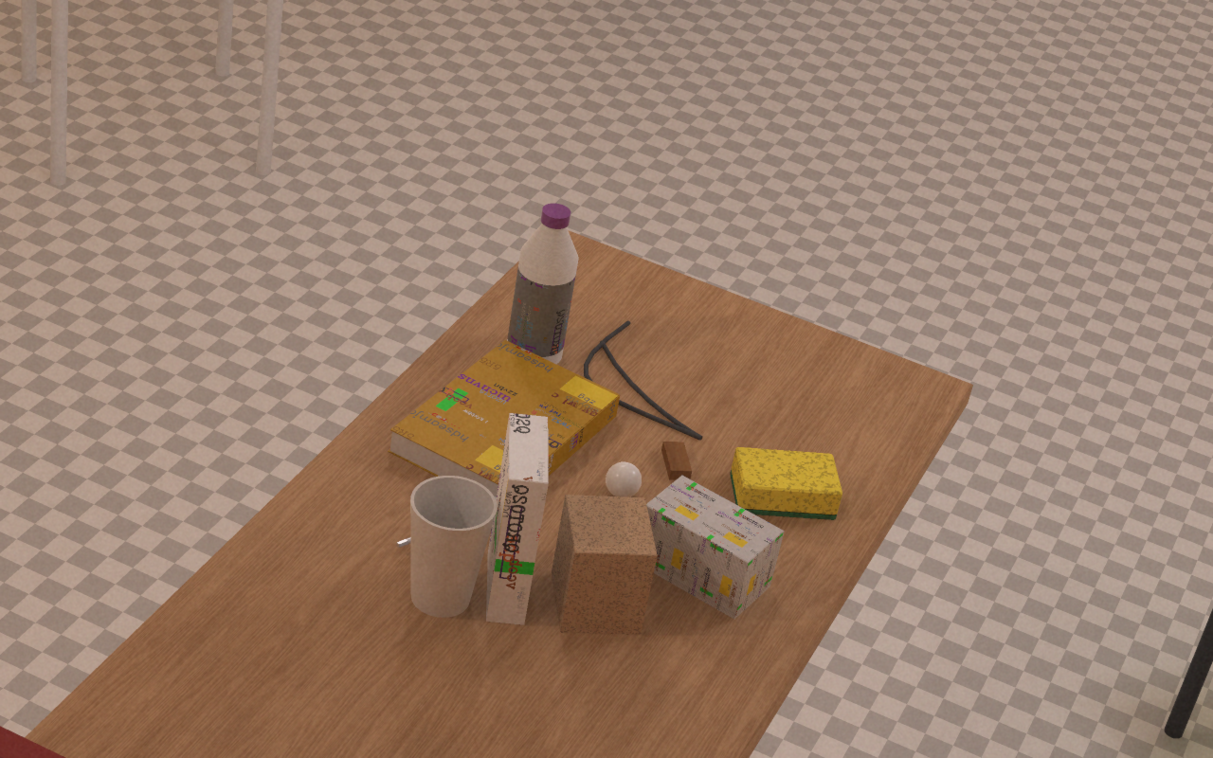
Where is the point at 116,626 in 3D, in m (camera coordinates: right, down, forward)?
(-0.697, 0.352, 3.234)

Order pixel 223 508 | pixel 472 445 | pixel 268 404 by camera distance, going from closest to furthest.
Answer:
pixel 472 445, pixel 223 508, pixel 268 404

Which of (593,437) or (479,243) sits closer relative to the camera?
(593,437)

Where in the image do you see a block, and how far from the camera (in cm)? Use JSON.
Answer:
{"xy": [676, 460], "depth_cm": 232.7}

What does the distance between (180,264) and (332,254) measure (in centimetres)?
27.4

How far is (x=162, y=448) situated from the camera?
357.3cm

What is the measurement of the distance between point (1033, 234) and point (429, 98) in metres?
1.243

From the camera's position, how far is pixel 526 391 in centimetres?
235.6

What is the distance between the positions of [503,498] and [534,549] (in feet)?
0.179

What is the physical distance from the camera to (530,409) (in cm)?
233.2

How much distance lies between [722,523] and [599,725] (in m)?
0.250

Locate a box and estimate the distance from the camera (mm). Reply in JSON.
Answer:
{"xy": [713, 546], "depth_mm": 2133}

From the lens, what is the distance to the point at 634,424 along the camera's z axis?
238.6cm

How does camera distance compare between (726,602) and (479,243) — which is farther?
(479,243)

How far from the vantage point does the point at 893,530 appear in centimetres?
368.2

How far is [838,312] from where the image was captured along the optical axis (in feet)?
13.737

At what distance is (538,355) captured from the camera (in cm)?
243.2

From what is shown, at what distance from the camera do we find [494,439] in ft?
7.489

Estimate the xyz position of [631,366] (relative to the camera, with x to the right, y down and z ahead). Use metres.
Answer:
(0.027, -0.014, 2.472)
